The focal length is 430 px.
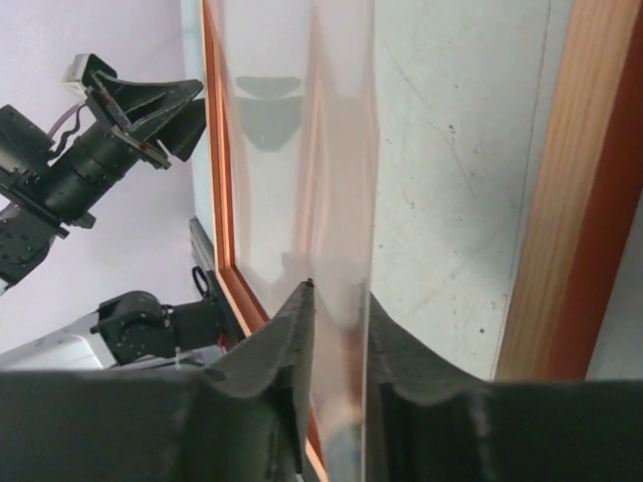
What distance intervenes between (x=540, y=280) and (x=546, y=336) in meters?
0.014

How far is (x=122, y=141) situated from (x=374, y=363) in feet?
1.394

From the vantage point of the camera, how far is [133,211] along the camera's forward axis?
80.6cm

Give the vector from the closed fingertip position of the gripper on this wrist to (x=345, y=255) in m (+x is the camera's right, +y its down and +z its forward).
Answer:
(0.010, -0.009, 0.093)

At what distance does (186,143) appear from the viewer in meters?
0.477

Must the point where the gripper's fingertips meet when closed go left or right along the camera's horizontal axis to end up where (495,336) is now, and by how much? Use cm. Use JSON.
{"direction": "right", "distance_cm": 5.5}

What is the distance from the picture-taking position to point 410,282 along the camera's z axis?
18.7cm

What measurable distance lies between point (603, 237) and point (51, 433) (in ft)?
0.353

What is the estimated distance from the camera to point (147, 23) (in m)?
0.709

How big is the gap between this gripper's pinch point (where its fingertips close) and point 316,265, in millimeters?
131

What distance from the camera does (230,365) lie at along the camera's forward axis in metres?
0.080

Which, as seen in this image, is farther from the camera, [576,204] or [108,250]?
[108,250]

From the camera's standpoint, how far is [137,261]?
84.2 cm

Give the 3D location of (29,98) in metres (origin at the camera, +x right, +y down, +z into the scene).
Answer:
(-0.453, -0.221, 0.682)

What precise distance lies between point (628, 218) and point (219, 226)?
17.45 inches

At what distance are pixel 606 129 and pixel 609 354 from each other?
5.8 cm

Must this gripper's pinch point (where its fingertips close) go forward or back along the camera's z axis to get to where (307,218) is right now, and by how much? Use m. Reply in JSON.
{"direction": "forward", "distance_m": 0.137}

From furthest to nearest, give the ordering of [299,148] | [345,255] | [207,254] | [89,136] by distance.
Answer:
1. [207,254]
2. [89,136]
3. [299,148]
4. [345,255]

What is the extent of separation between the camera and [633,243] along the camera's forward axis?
9.9 centimetres

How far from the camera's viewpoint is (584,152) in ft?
0.300

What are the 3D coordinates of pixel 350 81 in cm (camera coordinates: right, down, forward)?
(1.4, -7.8, 21.3)

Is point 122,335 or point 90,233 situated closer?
point 122,335

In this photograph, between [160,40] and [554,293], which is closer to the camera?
[554,293]

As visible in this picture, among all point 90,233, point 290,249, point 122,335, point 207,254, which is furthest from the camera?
point 90,233

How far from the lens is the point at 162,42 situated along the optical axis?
2.384 feet

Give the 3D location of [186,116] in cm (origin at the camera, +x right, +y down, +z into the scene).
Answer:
(-14.5, -13.3, 46.9)

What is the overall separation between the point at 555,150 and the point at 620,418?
8.1 centimetres
